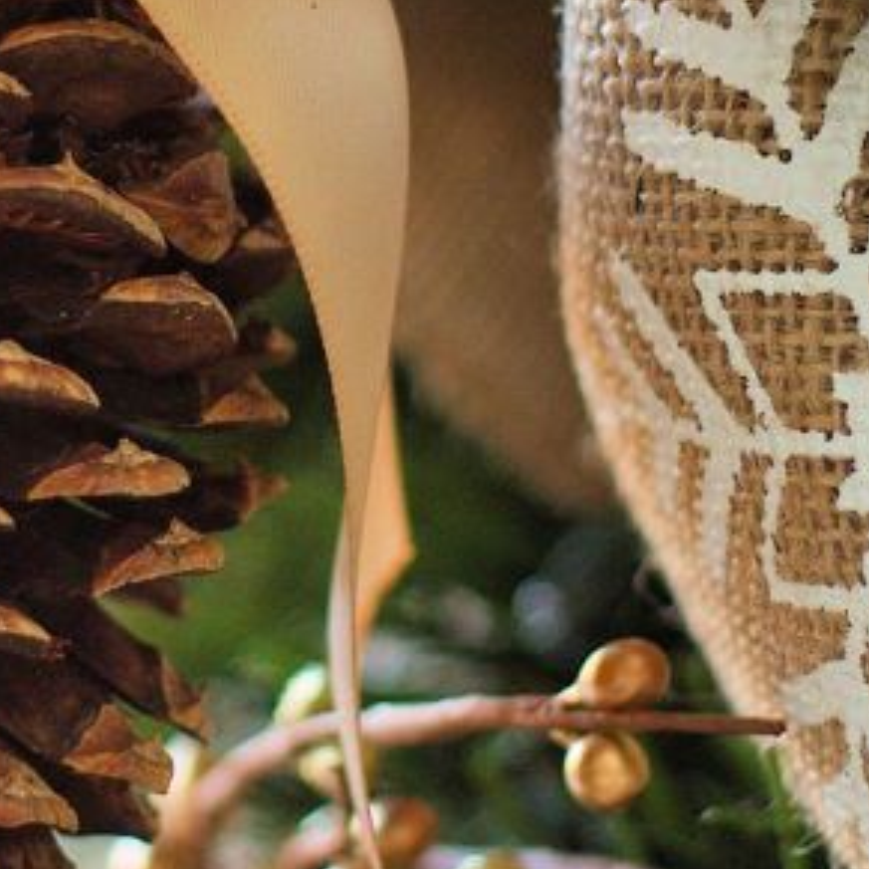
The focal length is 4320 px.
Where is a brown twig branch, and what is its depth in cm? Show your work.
Pixel: (407, 730)
Opposite edges: (171, 795), (777, 724)
Size in pixels = √((777 − 171)² + (795 − 724)²) = 610 px
Actual size ≈ 6.1 cm
Distance = focal length × actual size ÷ size in pixels = 4320 × 6.1 ÷ 610 = 43.2 cm
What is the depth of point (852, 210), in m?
0.360
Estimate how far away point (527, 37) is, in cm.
43.6
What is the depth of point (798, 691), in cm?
37.2
